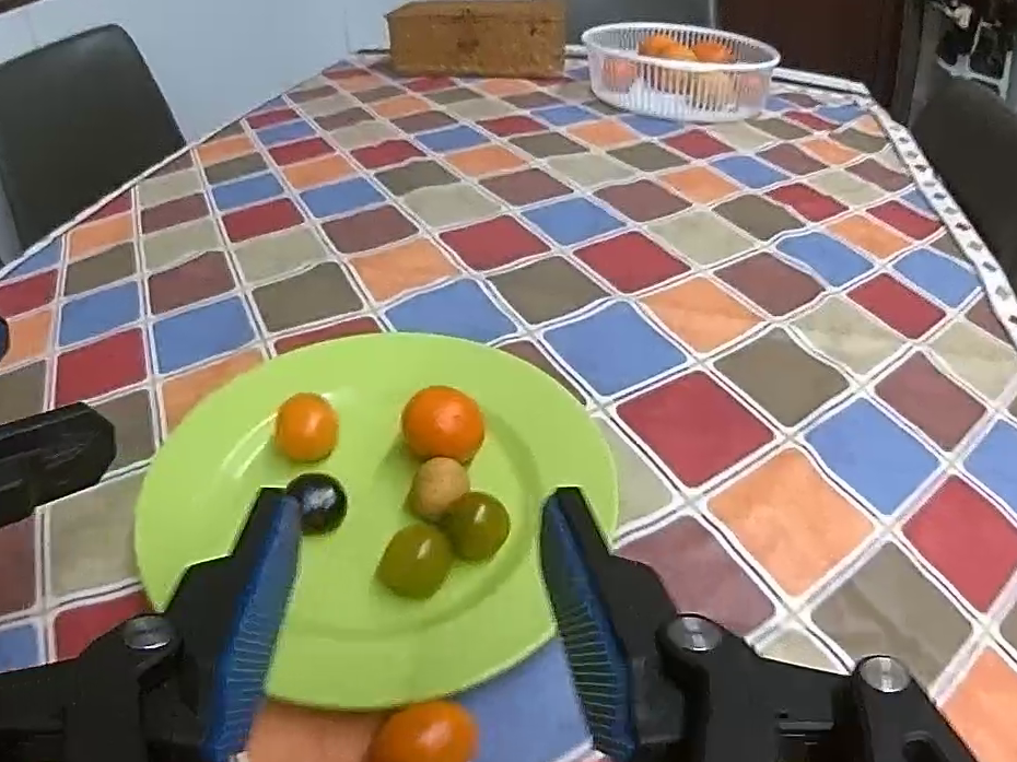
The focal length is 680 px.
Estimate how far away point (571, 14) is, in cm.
114.2
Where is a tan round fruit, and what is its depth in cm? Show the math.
Location: (442, 479)
Edges: (410, 508), (460, 462)
Size in pixels = sqrt((460 - 410)^2 + (508 - 462)^2) = 68 px
True size ≈ 3.0 cm
Depth = focal length * true size / size in pixels = 680 * 3.0 / 68 = 30.0 cm
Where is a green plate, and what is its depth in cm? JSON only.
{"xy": [357, 647], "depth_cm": 23.5}
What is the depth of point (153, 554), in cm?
26.8
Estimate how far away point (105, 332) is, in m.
0.45
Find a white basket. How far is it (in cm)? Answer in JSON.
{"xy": [667, 90], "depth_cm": 73.7}
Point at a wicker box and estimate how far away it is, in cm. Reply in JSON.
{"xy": [436, 35], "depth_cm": 91.2}
